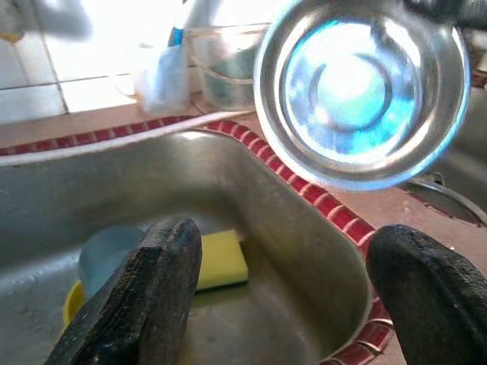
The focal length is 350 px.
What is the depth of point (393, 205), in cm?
30.1
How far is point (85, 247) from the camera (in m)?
0.34
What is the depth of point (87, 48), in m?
0.40
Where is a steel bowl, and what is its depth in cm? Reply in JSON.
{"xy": [363, 80], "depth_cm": 26.7}
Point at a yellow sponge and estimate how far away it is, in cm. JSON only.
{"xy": [224, 268], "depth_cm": 40.4}
